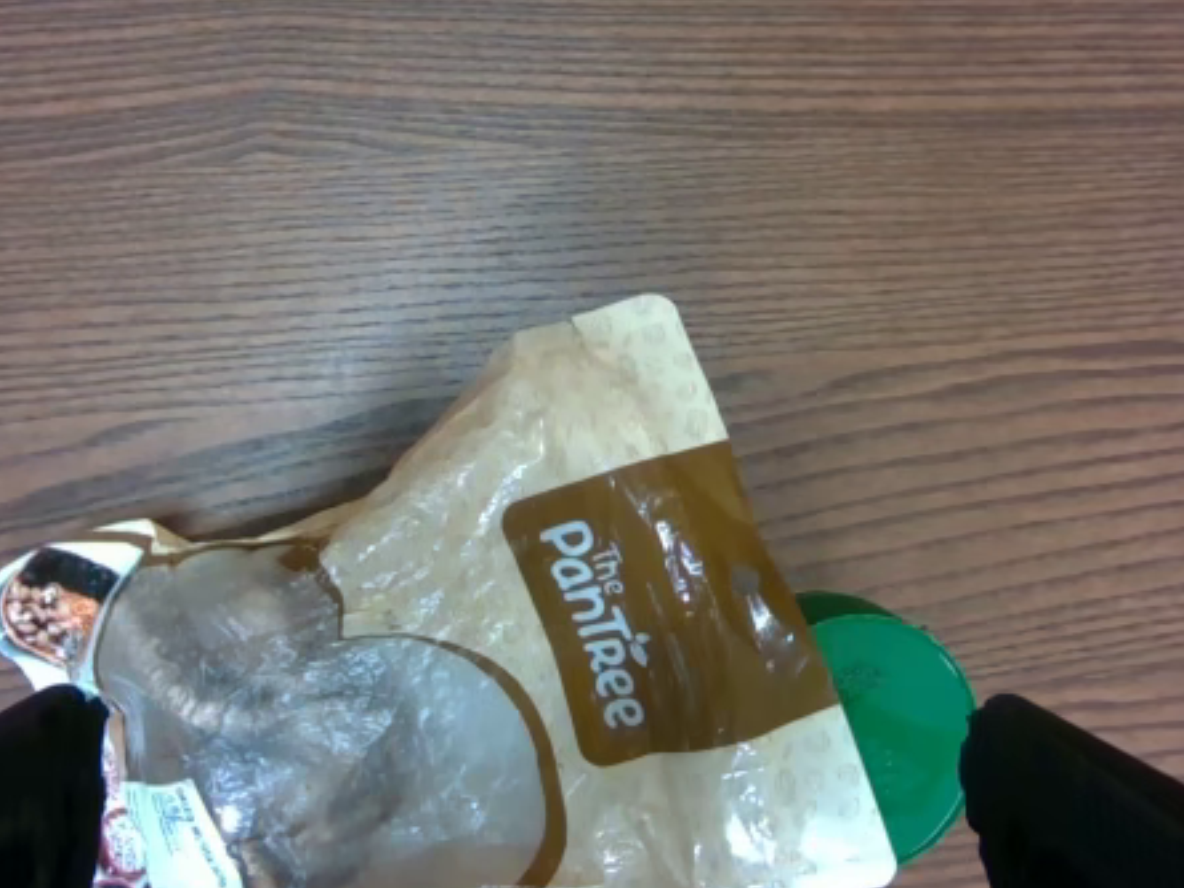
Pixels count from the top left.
[request] If you measured the green-lidded jar located at (900, 684) with a tape, what would you get along its longest side? Measure in centimetres. Roughly is fine.
[reply] 6 cm
[request] teleop here, will the green-lidded jar located at (900, 684) fit between the pads at 7 cm open? True or false?
[reply] true
[request] From where this photo was taken, how far away is the green-lidded jar located at (900, 684)? Measure in centimetres. Roughly is fine.
[reply] 21 cm
